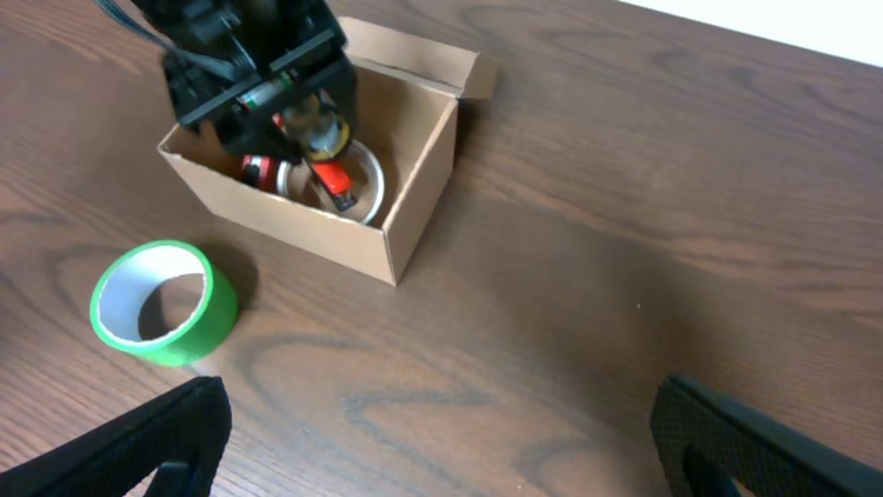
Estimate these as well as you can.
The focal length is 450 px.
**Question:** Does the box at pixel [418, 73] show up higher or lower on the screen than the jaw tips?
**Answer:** higher

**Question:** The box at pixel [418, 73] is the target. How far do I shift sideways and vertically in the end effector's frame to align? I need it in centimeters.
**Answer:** 1.8cm to the left and 4.7cm up

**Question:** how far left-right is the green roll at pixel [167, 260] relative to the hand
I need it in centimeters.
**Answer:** 22.5cm to the left

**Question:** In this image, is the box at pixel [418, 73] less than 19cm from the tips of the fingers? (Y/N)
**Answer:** N

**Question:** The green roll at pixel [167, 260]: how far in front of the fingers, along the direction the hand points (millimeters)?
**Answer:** roughly 257mm

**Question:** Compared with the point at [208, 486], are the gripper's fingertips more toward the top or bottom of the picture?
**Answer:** top

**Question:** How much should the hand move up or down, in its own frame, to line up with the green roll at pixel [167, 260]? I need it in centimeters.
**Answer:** 9.2cm down

